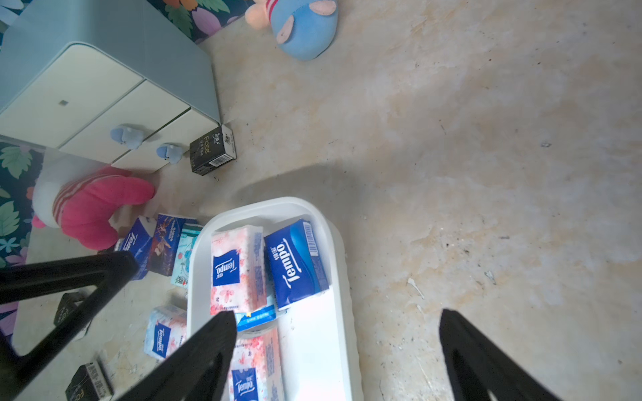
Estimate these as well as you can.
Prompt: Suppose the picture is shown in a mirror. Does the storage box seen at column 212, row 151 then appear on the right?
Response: Yes

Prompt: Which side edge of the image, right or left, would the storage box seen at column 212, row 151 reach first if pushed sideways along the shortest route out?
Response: Left

